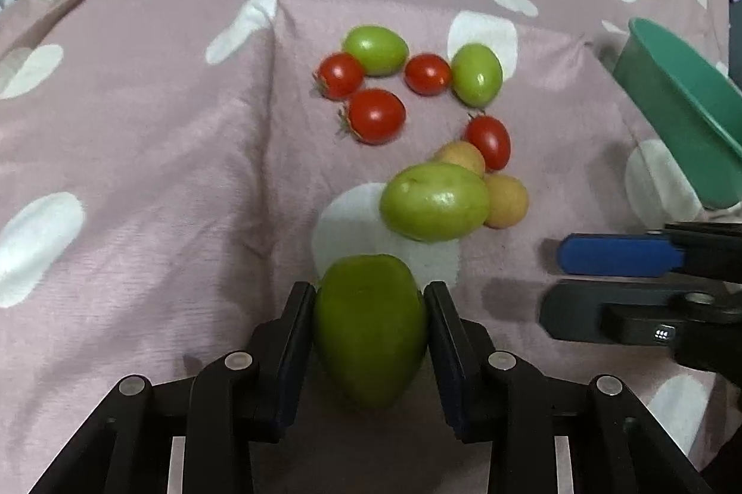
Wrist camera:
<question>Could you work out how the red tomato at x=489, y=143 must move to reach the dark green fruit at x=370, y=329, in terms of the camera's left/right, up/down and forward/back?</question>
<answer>left: 6.3 centimetres, down: 6.4 centimetres and back: 9.1 centimetres</answer>
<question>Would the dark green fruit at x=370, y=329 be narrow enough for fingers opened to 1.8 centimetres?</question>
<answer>no</answer>
